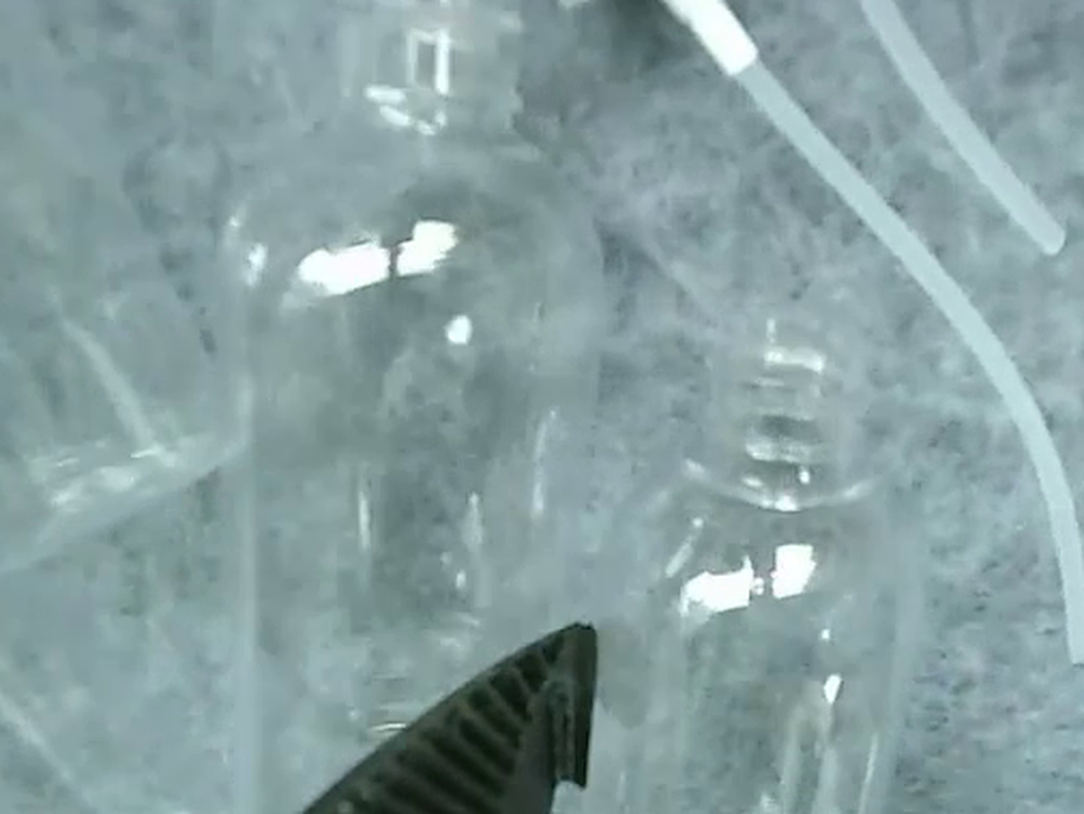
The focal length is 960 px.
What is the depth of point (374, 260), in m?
0.128
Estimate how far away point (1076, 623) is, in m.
0.144
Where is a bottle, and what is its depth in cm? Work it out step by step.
Location: (419, 265)
Opposite edges: (255, 393), (596, 369)
Size in the image = sqrt((596 - 255)^2 + (393 - 369)^2) = 342 px
Actual size ≈ 4.8 cm
Distance from the camera = focal length * actual size / size in the image = 960 * 4.8 / 342 = 13.5 cm
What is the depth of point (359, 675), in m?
0.152
